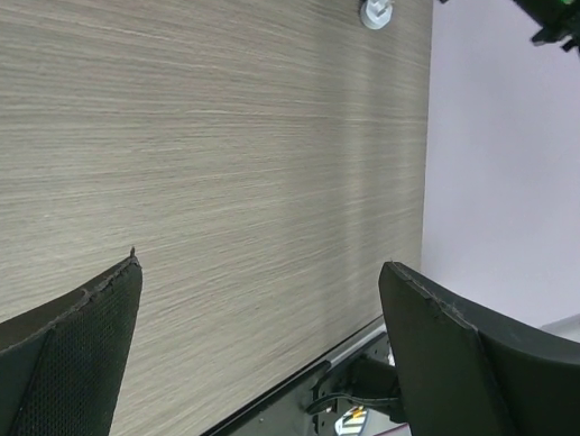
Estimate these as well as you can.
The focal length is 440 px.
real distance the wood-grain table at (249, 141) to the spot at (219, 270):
12.0 cm.
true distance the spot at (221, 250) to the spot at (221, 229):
1.8 cm.
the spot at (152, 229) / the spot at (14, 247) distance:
9.6 cm.
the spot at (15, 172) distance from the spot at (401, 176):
55.2 cm.
